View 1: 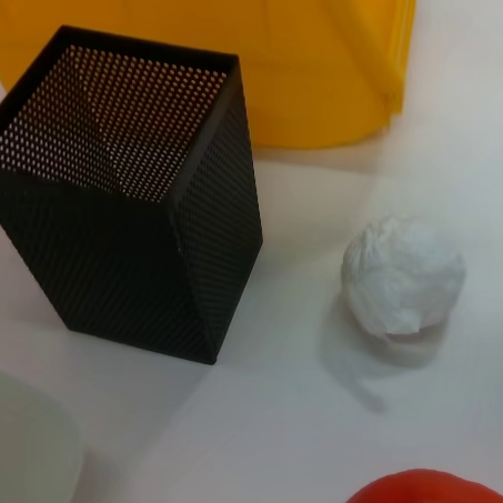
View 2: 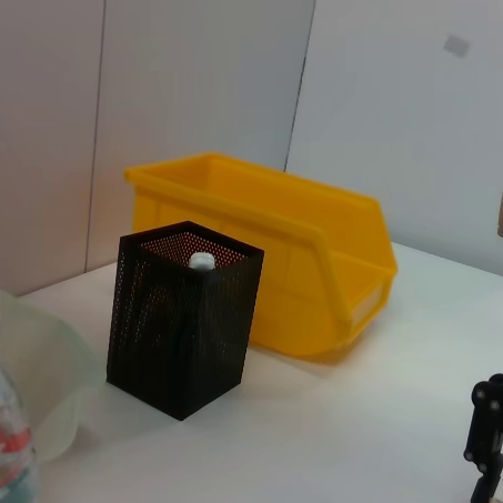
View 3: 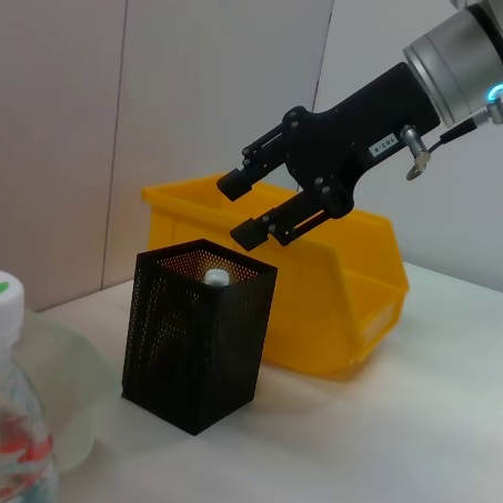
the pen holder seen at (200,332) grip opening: 9.7 cm
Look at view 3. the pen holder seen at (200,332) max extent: 13.6 cm
